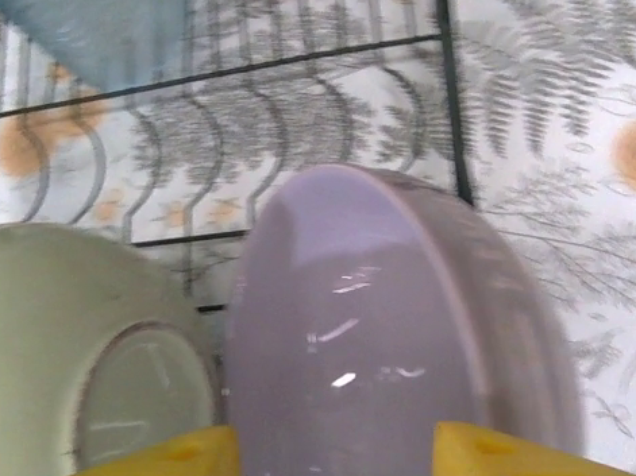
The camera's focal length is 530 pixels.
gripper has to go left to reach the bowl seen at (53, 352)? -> Yes.
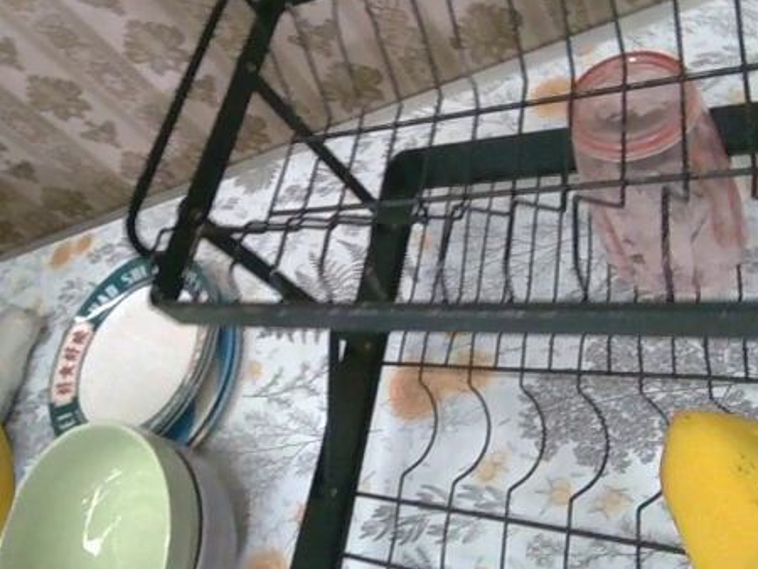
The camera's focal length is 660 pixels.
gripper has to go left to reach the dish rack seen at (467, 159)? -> No.
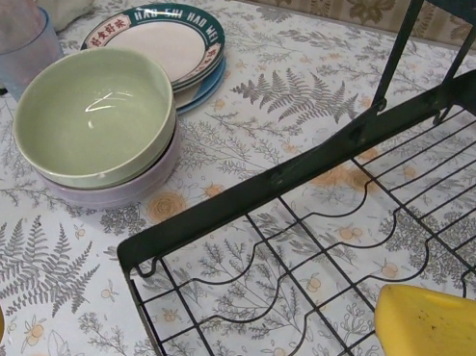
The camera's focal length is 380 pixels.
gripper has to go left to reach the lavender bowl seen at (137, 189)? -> Yes.
